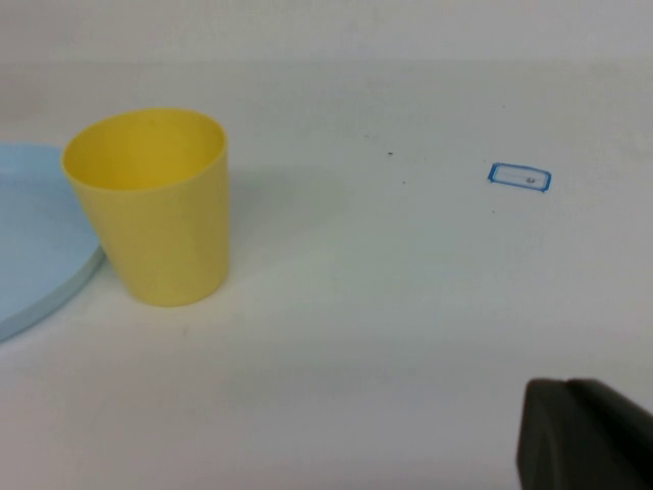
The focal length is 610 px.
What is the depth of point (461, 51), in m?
0.516
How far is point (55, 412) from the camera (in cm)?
27.2
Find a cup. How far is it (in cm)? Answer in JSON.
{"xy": [153, 210], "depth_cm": 27.1}
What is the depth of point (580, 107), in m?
0.445
